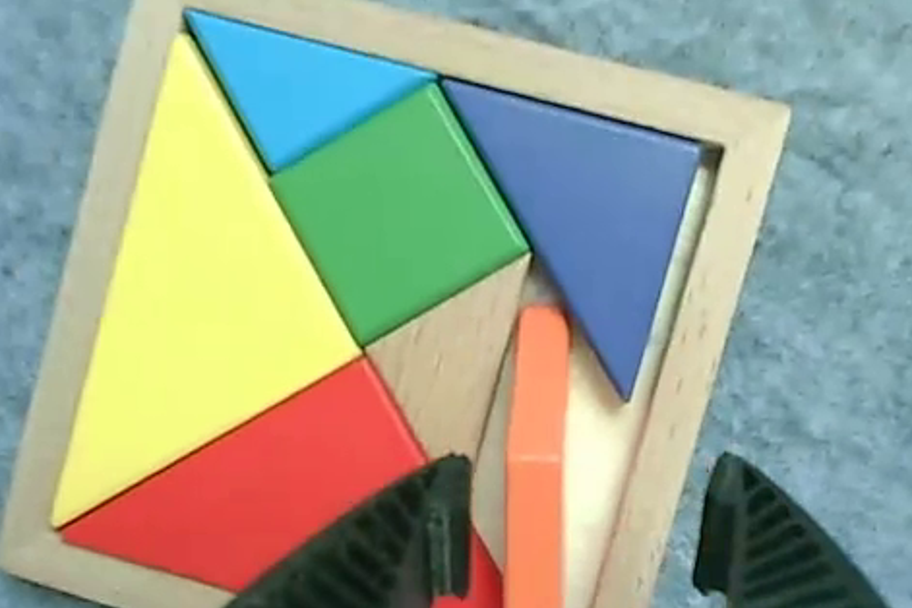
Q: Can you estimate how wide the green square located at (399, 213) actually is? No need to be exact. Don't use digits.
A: four centimetres
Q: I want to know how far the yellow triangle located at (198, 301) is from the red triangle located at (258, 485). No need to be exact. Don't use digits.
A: four centimetres
